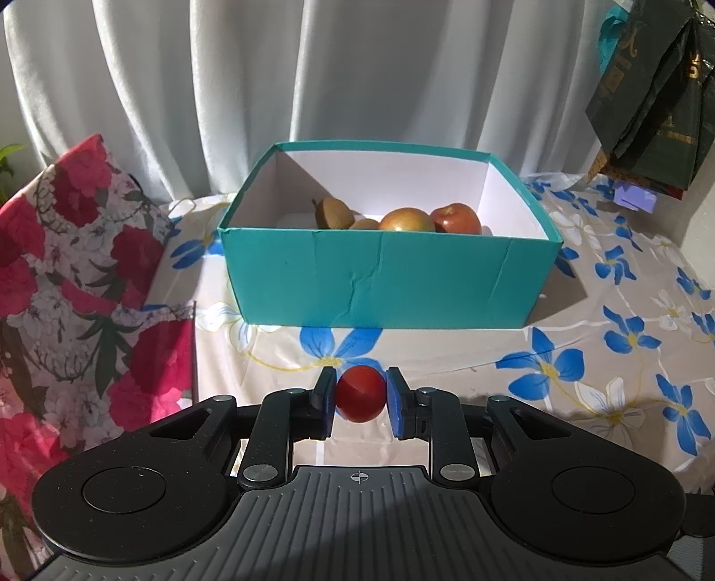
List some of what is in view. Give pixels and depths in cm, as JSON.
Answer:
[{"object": "teal box", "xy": [384, 277], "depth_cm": 27.0}, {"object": "orange-yellow apple", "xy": [407, 220], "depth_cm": 32.9}, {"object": "kiwi", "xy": [332, 212], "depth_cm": 39.9}, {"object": "small red fruit", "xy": [360, 393], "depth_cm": 12.5}, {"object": "red floral cloth", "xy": [80, 277], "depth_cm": 26.1}, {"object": "red apple", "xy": [456, 218], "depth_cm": 36.7}]

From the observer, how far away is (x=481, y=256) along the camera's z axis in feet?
0.831

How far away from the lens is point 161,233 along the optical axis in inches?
15.72

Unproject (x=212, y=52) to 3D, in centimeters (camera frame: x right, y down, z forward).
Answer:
(-19.2, -31.9, 32.4)

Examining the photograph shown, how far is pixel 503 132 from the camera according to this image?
0.529 meters

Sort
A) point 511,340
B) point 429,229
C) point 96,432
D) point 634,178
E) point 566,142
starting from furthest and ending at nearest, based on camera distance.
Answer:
point 566,142, point 634,178, point 429,229, point 511,340, point 96,432

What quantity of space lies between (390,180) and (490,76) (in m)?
0.296

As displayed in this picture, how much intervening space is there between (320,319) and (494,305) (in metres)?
0.163

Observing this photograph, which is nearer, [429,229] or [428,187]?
[429,229]

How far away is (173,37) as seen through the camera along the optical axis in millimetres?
319

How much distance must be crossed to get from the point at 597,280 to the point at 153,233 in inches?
24.00

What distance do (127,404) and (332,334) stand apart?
0.686 ft

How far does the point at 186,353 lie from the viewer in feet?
0.931

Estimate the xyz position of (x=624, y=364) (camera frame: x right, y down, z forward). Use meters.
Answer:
(0.298, 0.078, 0.280)

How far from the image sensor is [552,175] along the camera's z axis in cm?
60.4

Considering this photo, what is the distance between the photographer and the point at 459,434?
75 mm

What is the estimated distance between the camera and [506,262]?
0.256 meters

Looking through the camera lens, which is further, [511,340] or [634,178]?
[634,178]
